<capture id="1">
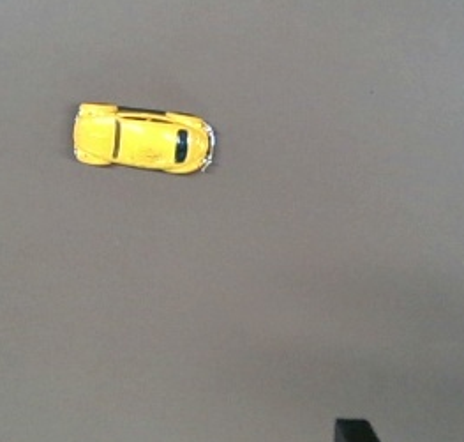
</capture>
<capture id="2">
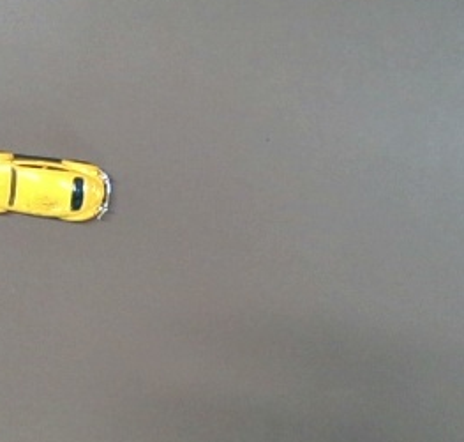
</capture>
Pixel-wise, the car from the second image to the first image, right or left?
Right.
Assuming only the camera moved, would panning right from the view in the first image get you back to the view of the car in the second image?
Yes.
